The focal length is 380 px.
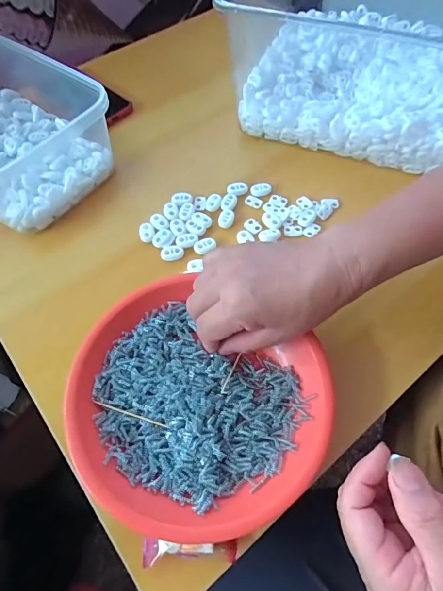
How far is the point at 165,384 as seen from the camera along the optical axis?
0.298 meters

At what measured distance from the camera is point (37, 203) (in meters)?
0.379

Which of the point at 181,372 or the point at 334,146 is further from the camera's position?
the point at 334,146

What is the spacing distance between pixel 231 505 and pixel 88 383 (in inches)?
5.39

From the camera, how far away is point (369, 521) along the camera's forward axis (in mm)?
209

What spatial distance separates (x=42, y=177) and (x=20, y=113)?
120 millimetres

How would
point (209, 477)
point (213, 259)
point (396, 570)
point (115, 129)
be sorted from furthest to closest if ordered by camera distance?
1. point (115, 129)
2. point (213, 259)
3. point (209, 477)
4. point (396, 570)

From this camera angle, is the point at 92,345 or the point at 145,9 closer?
the point at 92,345

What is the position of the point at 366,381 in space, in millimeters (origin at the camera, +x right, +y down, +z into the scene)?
(122, 72, 320)

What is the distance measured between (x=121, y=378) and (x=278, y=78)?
15.65 inches

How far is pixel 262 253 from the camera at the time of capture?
0.898 feet

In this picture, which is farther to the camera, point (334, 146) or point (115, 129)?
point (115, 129)

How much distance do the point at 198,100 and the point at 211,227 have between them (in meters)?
0.208

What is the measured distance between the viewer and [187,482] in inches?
10.40

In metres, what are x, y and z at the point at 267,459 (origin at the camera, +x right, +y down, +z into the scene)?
(0.033, 0.117, 0.272)

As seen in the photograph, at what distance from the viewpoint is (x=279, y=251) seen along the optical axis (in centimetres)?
27.1

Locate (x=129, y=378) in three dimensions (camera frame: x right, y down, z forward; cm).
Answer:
(-7.3, 6.6, 30.0)

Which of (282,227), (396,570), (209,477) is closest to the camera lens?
(396,570)

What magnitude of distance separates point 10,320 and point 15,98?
0.298 m

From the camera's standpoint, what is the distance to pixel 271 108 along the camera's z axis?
0.430m

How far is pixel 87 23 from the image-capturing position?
31.99 inches

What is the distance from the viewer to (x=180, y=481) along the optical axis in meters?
0.265

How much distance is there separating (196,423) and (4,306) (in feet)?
0.706
